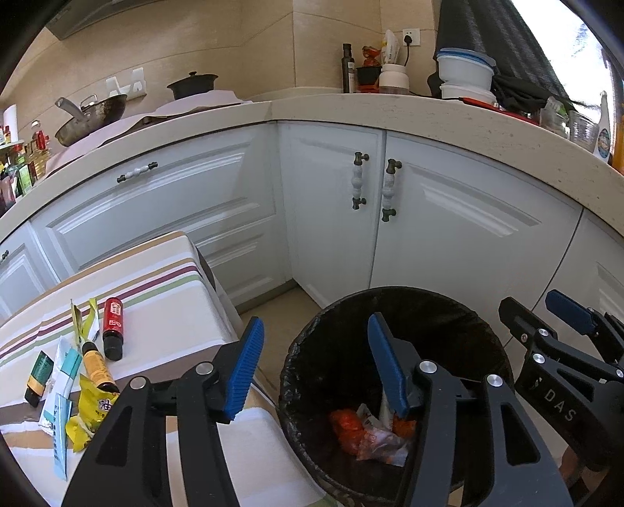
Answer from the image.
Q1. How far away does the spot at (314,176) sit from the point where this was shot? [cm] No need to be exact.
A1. ~58 centimeters

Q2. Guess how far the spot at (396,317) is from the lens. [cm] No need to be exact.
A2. ~32 centimeters

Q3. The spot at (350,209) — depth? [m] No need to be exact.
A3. ~0.52 meters

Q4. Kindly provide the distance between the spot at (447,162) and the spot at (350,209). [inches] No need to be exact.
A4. ~10 inches

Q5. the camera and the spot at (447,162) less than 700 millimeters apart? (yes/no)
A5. Yes

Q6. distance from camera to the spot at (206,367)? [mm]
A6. ~77 millimeters

